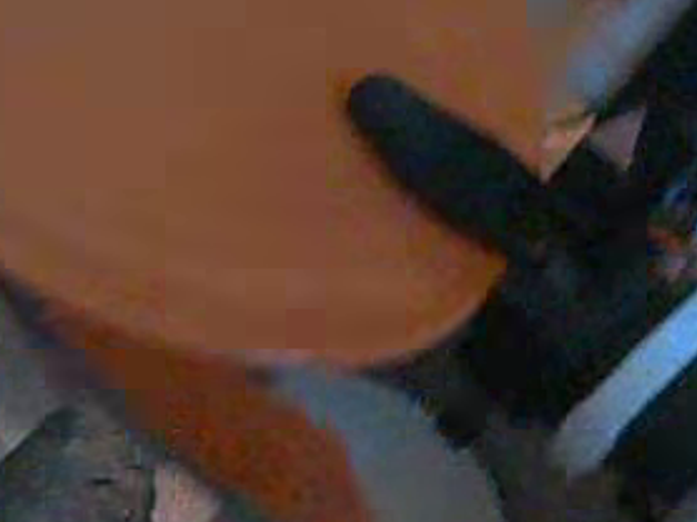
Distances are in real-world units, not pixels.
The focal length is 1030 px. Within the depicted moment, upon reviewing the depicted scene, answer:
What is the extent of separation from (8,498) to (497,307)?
0.189 meters

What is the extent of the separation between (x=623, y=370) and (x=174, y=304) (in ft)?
0.334

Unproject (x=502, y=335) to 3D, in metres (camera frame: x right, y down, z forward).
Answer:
(0.039, 0.019, 0.259)

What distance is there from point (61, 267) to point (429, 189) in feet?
0.324

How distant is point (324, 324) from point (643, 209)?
0.079m

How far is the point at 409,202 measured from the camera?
0.262 m

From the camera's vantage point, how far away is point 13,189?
21.0 cm

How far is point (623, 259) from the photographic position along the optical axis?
9.39 inches

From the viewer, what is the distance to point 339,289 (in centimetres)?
23.4

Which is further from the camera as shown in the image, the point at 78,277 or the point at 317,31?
the point at 317,31

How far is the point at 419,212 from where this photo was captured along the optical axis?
0.854 feet

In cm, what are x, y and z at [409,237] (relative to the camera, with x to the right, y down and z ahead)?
(1.5, -0.5, 25.4)

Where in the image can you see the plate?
[101, 86]

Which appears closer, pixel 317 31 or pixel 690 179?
pixel 690 179

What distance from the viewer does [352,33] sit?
29.6 cm

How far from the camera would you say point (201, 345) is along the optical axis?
7.83 inches

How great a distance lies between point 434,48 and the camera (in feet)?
0.986
